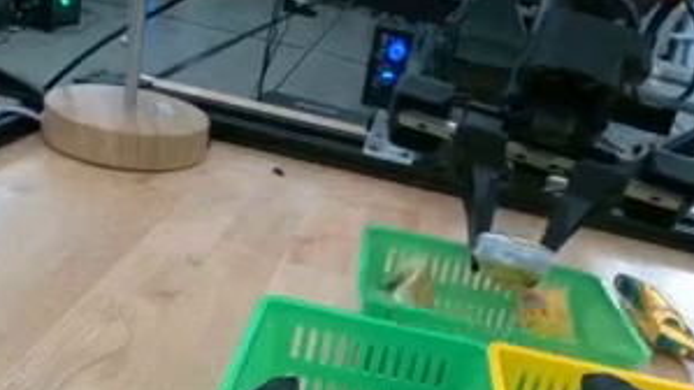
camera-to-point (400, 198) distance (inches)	27.9
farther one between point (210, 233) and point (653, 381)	point (210, 233)
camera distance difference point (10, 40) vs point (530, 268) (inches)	144.3
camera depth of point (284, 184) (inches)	26.8
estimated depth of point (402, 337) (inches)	14.1
